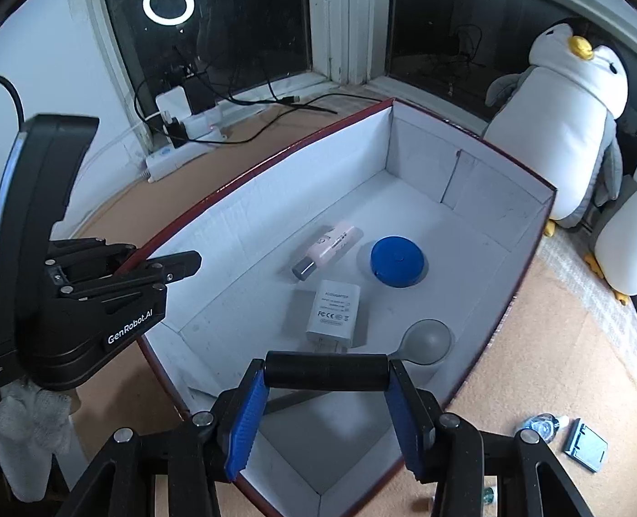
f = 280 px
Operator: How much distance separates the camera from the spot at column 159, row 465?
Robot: Around 5.5cm.
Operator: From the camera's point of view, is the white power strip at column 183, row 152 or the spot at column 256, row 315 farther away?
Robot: The white power strip at column 183, row 152.
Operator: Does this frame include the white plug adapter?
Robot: Yes.
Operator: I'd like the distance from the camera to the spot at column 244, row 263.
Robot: Around 25.1cm.
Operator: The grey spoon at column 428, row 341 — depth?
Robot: Around 20.0cm.
